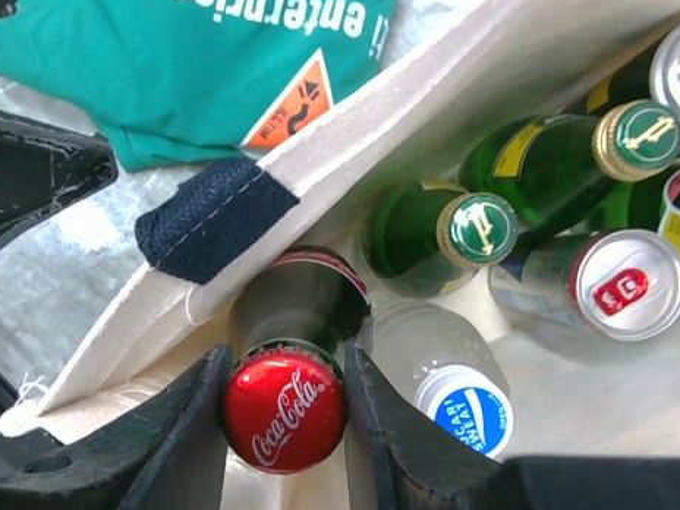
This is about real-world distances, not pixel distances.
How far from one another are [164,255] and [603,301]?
21.2 centimetres

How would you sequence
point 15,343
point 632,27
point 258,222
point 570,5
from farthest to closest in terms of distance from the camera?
point 15,343, point 632,27, point 570,5, point 258,222

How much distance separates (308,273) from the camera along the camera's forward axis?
19.2 cm

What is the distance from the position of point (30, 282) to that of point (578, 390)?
35.7cm

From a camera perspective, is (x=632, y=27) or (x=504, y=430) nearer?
(x=504, y=430)

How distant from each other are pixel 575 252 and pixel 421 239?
0.079m

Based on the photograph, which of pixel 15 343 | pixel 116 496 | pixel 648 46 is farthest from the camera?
pixel 15 343

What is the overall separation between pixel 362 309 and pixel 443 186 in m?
0.108

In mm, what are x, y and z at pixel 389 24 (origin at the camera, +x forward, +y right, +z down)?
(379, 31, -148)

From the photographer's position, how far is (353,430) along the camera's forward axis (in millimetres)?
88

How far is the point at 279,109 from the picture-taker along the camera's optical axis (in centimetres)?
35.2

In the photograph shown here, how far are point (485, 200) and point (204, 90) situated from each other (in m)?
0.215

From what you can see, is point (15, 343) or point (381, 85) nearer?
point (381, 85)

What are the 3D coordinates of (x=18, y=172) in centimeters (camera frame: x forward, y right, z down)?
(12.6, -7.3, -1.9)

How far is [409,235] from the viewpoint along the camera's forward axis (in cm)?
27.6

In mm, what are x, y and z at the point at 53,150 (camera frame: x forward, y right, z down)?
(129, -65, -24)

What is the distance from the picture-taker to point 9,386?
1.295 ft

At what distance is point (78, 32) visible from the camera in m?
0.339

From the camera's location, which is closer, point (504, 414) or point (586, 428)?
point (504, 414)

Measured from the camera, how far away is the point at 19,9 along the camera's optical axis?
329mm

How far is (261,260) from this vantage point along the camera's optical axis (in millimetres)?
169

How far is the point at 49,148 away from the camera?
12.8 centimetres

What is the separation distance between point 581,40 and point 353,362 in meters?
0.196
